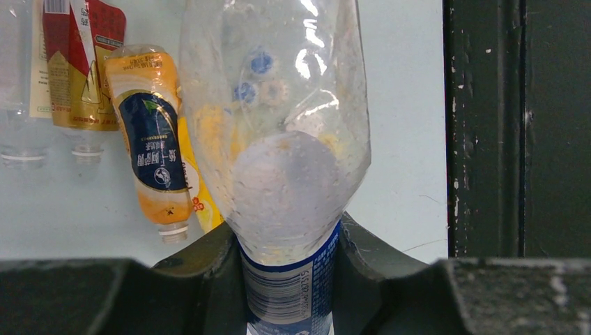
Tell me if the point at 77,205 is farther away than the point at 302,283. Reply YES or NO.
YES
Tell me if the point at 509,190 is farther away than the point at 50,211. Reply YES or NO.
NO
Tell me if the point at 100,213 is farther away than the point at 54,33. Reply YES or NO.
YES
